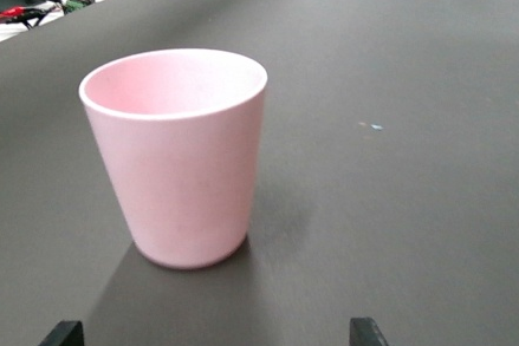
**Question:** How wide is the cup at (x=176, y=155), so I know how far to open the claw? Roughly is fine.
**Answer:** 6 centimetres.

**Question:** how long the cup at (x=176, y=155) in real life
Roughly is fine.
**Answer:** 10 centimetres.

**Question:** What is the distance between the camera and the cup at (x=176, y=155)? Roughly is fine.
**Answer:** 17 centimetres.

